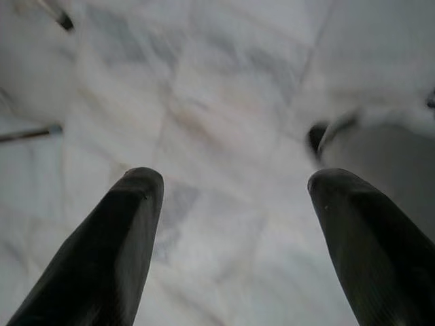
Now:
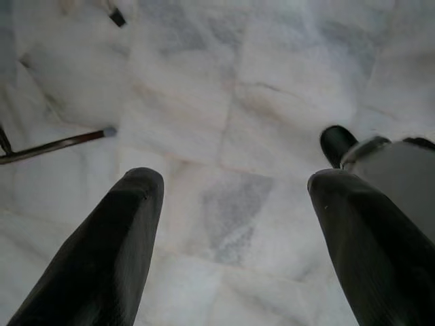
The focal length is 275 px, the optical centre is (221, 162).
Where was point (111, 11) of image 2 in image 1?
[57, 16]
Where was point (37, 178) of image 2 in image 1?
out of view
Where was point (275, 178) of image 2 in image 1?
[201, 188]
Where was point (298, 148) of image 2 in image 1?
[222, 163]
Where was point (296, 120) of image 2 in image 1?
[222, 138]
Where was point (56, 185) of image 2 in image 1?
[9, 172]
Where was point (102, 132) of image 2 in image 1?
[49, 129]
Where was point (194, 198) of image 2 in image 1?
hidden
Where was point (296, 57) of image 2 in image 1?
[225, 79]
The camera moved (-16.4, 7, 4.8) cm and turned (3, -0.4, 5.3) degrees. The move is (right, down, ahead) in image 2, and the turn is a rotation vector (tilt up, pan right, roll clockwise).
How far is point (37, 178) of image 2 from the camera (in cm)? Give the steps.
Same point in image 1: out of view, so can't triangulate
Depth ~ 81.2 cm
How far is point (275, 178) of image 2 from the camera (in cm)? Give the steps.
Same point in image 1: (201, 188)
Lens distortion: small
Corrected for the turn = (201, 188) rotated by (-3, 0.4, -5.3) degrees = (206, 204)
Parallax in x = 206 - 275 = -69 px
Pixels from centre = 206 - 221 = -15 px
Depth = (focal length * move right - pixels from centre * move ahead) / parallax = (275 * (-16.4) - (-15) * 4.8) / (-69) = (-4510 - (-72)) / (-69) = -4438 / (-69) = 64.3 cm
